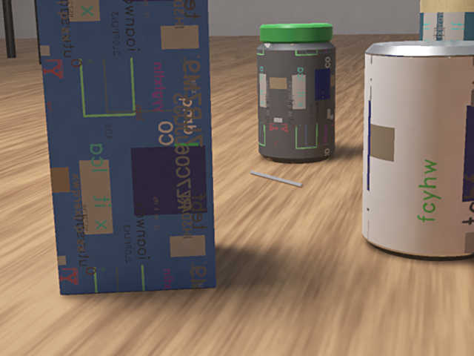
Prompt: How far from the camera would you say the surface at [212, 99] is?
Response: approx. 109.6 centimeters

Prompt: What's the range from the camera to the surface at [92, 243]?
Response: approx. 33.8 centimeters

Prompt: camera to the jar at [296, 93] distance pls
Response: approx. 60.6 centimeters

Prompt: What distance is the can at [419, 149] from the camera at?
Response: approx. 36.4 centimeters

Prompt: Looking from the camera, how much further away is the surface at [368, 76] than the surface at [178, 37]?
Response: approx. 6.4 centimeters

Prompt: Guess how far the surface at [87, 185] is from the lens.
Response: approx. 33.2 centimeters

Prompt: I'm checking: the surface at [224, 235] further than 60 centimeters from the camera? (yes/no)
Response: no

